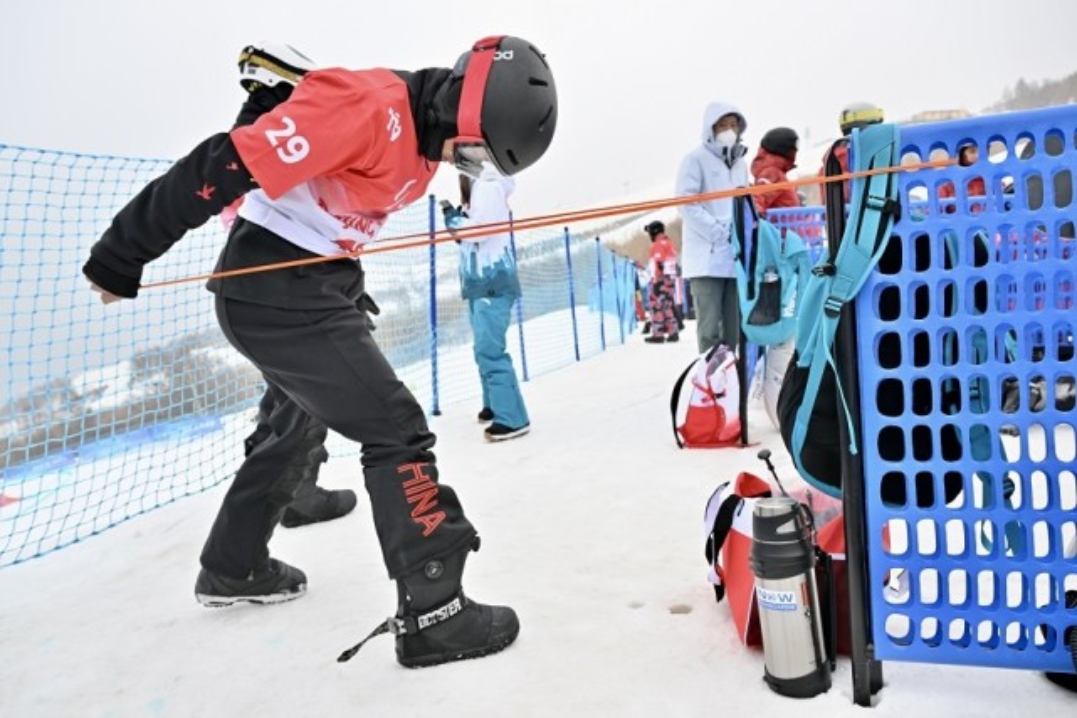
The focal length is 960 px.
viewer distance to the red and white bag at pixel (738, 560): 193 cm
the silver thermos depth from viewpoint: 163 cm
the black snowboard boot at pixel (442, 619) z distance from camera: 189 cm
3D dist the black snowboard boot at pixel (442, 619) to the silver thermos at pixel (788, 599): 67 cm
